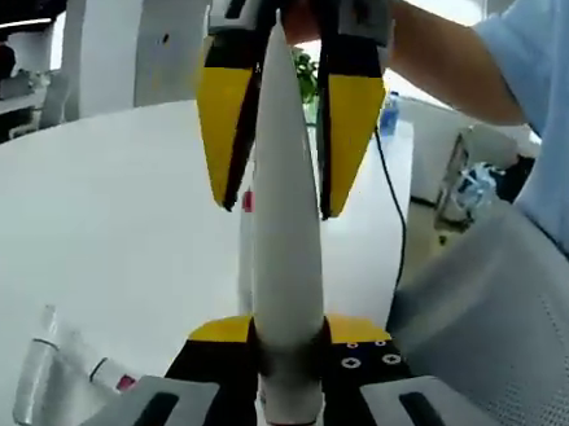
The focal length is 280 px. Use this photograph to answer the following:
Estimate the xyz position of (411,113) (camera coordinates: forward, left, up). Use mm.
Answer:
(2161, -1142, 880)

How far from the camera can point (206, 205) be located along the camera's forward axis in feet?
1.384

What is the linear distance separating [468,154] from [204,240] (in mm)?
1975

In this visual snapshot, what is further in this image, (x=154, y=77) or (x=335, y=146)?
(x=154, y=77)

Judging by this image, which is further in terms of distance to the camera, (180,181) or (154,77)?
(154,77)

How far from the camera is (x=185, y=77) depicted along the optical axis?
298.0 cm

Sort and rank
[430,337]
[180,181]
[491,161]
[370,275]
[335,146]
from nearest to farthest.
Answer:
[335,146], [430,337], [370,275], [180,181], [491,161]

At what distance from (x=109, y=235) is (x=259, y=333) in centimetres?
31.8

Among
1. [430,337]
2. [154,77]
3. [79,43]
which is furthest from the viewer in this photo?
[154,77]

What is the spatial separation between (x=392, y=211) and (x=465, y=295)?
28.3 centimetres

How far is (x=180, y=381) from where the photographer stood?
0.200 ft

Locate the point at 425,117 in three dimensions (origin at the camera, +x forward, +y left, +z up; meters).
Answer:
(2.118, -1.266, 0.840)

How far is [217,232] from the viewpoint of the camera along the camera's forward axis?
36.5 centimetres

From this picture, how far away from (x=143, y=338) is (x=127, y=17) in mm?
3283

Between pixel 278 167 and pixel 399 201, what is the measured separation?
0.504 m

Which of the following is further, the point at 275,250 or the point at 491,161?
the point at 491,161

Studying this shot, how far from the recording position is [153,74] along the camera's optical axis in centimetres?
311.8

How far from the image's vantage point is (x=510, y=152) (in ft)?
5.022

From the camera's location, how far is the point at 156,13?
275.7 centimetres

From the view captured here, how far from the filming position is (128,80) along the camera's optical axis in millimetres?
2493

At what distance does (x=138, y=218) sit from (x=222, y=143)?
34.1 cm

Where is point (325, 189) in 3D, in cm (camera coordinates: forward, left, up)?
(8.4, -1.3, 0.7)

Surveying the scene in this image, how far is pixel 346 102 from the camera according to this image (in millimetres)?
82
